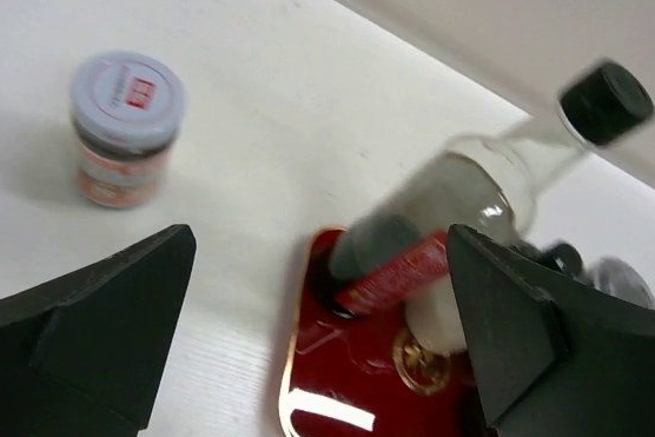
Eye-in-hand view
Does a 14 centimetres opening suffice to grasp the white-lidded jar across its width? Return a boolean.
True
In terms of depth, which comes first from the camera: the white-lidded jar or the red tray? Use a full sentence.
Of the two, the white-lidded jar and the red tray, the one nearest the camera is the white-lidded jar.
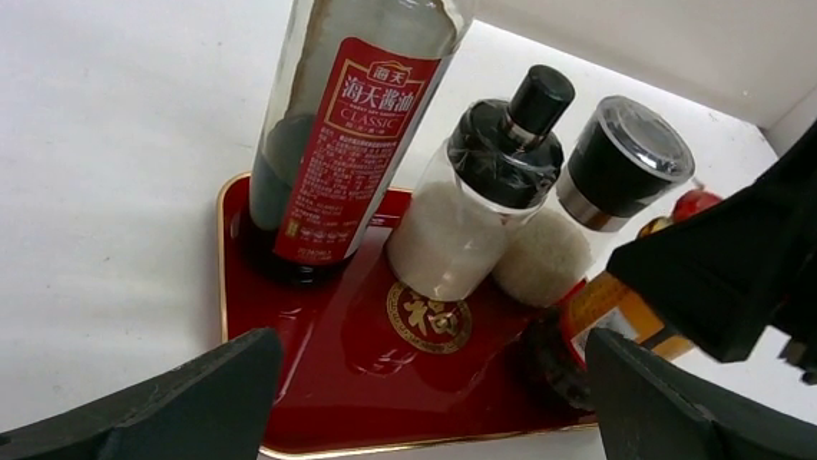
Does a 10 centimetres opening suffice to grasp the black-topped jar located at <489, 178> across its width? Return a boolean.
True
